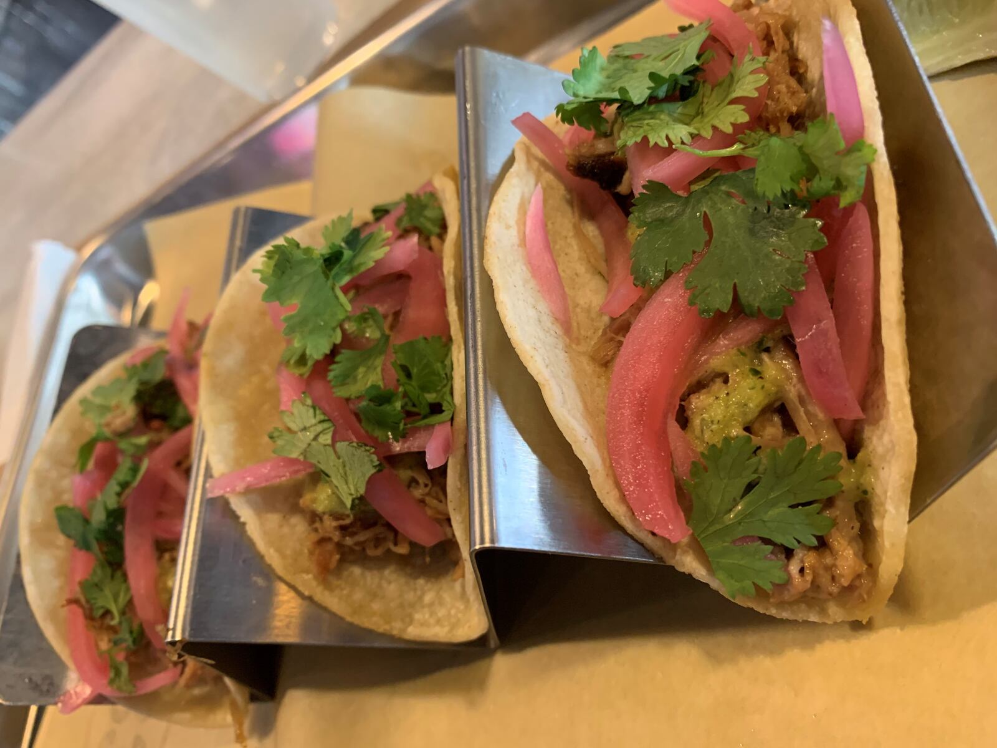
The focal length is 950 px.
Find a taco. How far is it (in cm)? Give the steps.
Location: (353, 414)
Edge pixels: (333, 219), (377, 629)
Size in the image = √((377 - 333)² + (629 - 219)²) = 412 px
Physical size ≈ 11.2 cm
Distance = focal length × physical size / size in the image = 950 × 11.2 / 412 = 25.8 cm
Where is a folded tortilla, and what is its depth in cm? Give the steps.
Location: (280, 508)
Edge pixels: (244, 265), (412, 636)
Size in the image = √((412 - 244)² + (636 - 265)²) = 407 px
Physical size ≈ 11.2 cm
Distance = focal length × physical size / size in the image = 950 × 11.2 / 407 = 26.1 cm
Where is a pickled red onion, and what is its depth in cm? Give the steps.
Location: (652, 403)
Edge pixels: (642, 525), (672, 275)
Size in the image = √((672 - 642)² + (525 - 275)²) = 252 px
Physical size ≈ 5.5 cm
Distance = focal length × physical size / size in the image = 950 × 5.5 / 252 = 20.7 cm
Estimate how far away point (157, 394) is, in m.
0.328
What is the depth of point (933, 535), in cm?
21.6
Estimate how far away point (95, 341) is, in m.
0.371
